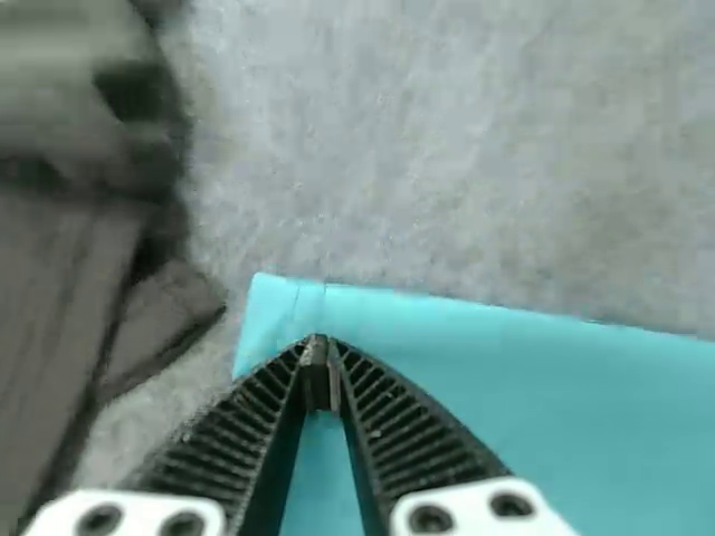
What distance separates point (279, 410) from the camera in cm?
10.1

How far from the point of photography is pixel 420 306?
12.5 cm

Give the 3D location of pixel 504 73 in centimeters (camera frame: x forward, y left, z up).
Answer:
(14.6, -4.5, 5.5)

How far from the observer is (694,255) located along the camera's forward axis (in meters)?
0.14

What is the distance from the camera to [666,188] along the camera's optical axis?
14.4 centimetres

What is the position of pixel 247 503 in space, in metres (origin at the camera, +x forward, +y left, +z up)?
(0.077, 0.015, -0.036)

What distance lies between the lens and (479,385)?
0.13m

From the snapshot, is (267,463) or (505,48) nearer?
(267,463)

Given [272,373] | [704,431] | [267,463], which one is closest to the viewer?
[267,463]

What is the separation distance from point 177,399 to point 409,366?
2.38 inches

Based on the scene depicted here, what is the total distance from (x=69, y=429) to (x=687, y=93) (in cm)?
19.0

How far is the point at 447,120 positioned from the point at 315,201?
4.4 cm

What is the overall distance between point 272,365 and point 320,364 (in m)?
0.01

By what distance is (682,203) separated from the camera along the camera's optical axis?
143 mm

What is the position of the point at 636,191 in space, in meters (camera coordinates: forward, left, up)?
(0.143, -0.081, 0.020)

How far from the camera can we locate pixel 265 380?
110mm

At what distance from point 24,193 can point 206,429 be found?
0.230 ft

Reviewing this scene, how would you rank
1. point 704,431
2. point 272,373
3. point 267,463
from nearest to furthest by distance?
point 267,463 → point 272,373 → point 704,431

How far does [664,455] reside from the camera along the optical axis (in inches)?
5.12

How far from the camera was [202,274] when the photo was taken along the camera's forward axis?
13.4cm

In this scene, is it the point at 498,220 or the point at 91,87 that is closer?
the point at 91,87

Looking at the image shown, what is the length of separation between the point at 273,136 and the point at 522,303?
0.08m

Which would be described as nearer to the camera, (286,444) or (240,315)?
(286,444)
